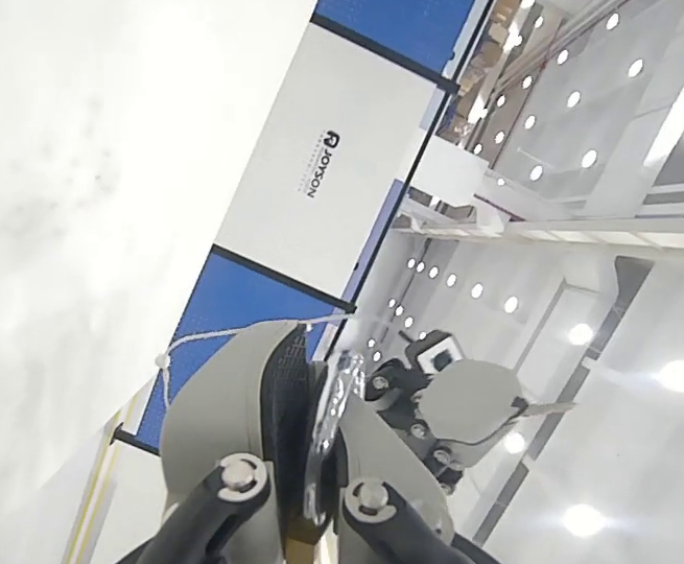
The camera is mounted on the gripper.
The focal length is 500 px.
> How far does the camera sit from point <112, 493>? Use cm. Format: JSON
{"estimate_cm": 377.2}
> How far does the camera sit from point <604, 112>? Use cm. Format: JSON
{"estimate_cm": 1108.2}
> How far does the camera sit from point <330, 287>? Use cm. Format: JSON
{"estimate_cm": 329.0}
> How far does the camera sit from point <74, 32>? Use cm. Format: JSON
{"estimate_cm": 22.2}
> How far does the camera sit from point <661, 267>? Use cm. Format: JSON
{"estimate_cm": 898.6}
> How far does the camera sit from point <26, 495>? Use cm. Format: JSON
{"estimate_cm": 41.4}
